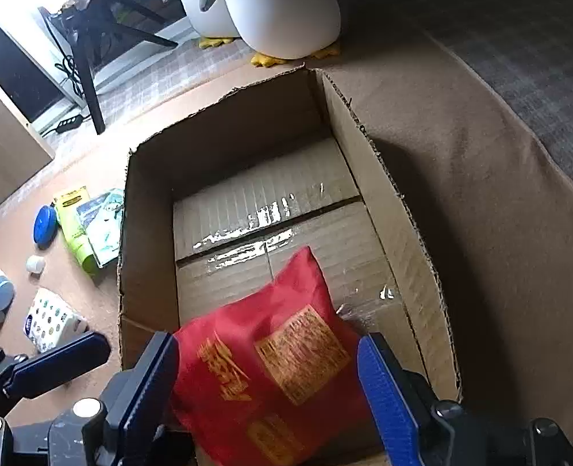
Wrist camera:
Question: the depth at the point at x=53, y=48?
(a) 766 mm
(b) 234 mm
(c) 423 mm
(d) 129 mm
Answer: (c)

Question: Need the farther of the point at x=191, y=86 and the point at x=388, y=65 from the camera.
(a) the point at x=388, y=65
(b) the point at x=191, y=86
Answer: (b)

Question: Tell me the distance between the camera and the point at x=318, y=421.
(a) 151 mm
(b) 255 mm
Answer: (a)

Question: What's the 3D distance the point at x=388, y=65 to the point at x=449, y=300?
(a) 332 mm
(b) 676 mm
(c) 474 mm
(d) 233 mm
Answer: (d)

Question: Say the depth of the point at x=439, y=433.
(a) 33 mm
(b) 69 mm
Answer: (b)

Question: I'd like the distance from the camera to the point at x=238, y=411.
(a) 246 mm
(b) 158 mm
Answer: (b)

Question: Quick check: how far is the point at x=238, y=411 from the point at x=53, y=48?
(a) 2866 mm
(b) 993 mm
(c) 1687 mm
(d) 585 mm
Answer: (d)

